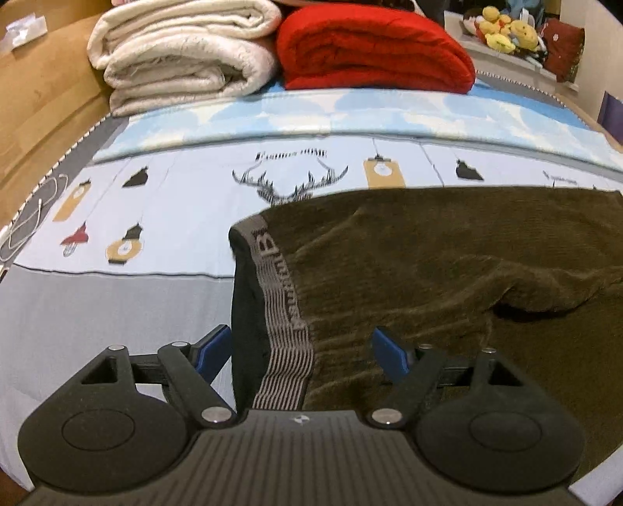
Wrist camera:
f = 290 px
The photo places the pants located at 447,265 at a depth of 29.9 centimetres.
Measured from the camera, the bed located at 116,311 is 29.6 centimetres away.
In this image, the depth of the surface at 247,137 is roughly 53.8 centimetres.
From where the picture was taken, the surface at 367,312 is about 26.0 centimetres away.
